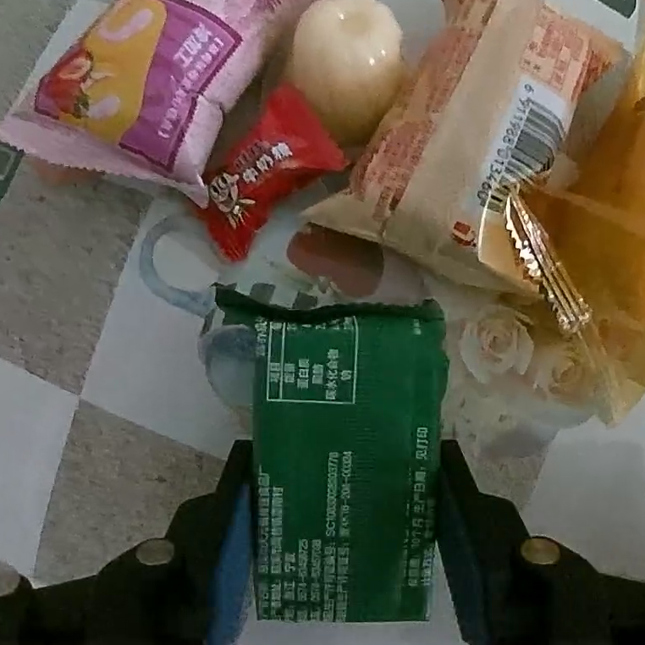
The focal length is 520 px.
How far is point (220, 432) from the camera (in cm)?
13.6
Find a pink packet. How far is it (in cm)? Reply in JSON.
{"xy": [138, 101], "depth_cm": 10.8}
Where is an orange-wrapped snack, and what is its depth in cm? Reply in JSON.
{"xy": [622, 250], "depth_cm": 10.9}
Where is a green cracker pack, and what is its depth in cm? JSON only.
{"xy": [350, 383], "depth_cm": 10.6}
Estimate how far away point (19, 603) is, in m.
0.062
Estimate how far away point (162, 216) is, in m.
0.140
